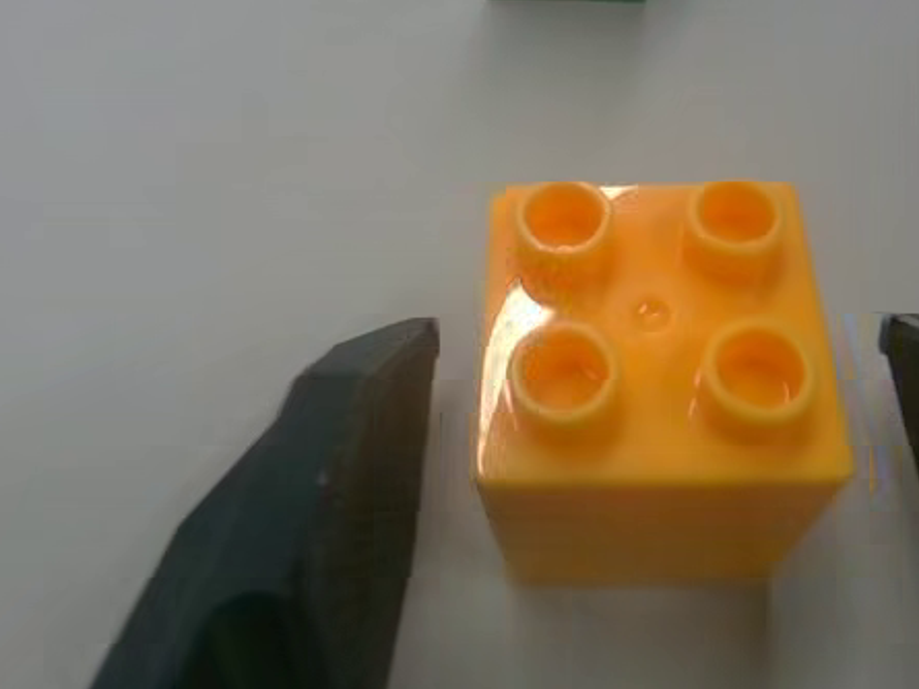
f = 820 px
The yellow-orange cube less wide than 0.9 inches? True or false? false
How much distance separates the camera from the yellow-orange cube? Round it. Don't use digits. three inches
